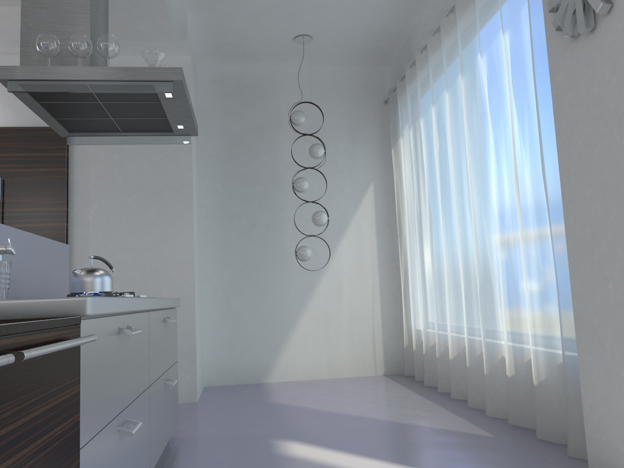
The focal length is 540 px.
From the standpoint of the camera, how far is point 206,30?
5.27 metres

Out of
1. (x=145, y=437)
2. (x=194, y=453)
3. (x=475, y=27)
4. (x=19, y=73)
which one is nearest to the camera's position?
(x=145, y=437)

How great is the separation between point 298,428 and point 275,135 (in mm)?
3416

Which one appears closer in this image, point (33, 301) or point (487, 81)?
point (33, 301)

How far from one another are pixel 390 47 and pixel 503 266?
3238 millimetres

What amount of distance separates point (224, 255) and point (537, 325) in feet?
11.6

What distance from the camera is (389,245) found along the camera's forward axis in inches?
238

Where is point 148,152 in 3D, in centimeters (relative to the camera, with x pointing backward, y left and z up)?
(-499, 151, 75)

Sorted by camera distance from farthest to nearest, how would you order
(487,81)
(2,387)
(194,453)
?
1. (487,81)
2. (194,453)
3. (2,387)

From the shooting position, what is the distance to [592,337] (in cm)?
253

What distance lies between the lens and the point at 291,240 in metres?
5.92

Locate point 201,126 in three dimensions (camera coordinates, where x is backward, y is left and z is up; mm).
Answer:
(-5953, 1218, 1185)

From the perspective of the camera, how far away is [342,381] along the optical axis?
5.55 m

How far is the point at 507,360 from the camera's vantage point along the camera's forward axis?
345cm

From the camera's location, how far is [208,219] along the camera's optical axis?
5.84 m

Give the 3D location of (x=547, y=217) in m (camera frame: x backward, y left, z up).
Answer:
(-3.08, -1.34, 0.09)

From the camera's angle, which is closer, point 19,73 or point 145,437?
point 145,437

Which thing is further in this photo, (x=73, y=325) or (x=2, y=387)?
(x=73, y=325)

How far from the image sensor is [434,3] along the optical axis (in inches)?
190

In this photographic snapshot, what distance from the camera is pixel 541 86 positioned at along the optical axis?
9.79 feet

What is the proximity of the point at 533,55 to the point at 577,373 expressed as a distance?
68.6 inches

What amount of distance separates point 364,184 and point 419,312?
63.8 inches

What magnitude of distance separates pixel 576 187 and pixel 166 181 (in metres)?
3.54
